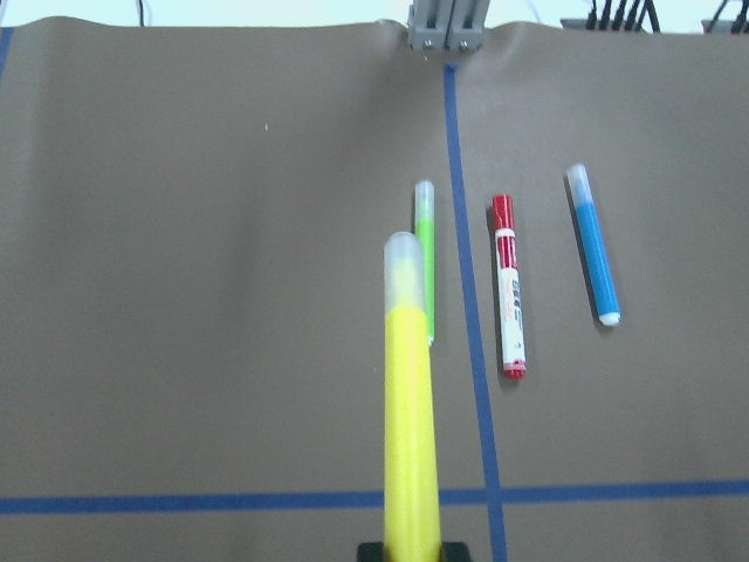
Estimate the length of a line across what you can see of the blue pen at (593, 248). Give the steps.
Actual span ≈ 13.9 cm
Endpoints: (574, 165), (612, 326)
Span in the image = √((612 - 574)² + (326 - 165)²) = 165 px
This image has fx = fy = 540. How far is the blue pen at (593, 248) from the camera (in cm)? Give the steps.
Depth = focal length · actual span / span in the image = 540 · 13.9 / 165 = 45.5 cm
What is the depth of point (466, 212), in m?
0.447
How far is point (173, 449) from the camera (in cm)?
36.9
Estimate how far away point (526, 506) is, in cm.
36.6
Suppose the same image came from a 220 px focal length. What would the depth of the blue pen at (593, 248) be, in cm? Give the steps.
Depth = focal length · actual span / span in the image = 220 · 13.9 / 165 = 18.5 cm
